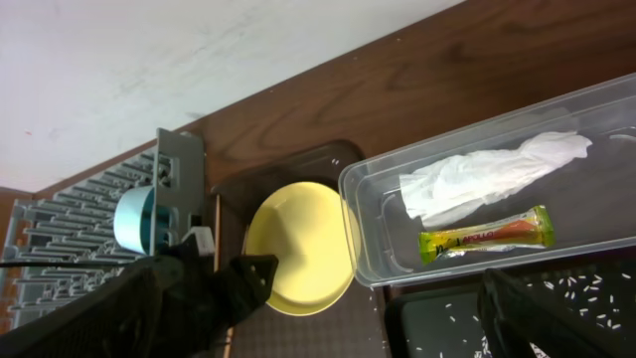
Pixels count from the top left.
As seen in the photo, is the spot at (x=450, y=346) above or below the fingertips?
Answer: below
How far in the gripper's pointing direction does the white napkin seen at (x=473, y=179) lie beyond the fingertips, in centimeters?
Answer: 25.9
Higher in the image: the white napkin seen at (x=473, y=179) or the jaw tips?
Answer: the white napkin seen at (x=473, y=179)
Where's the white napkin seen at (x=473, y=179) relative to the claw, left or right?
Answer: right
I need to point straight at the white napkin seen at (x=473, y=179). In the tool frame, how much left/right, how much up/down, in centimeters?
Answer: right 17.7, down 8.1
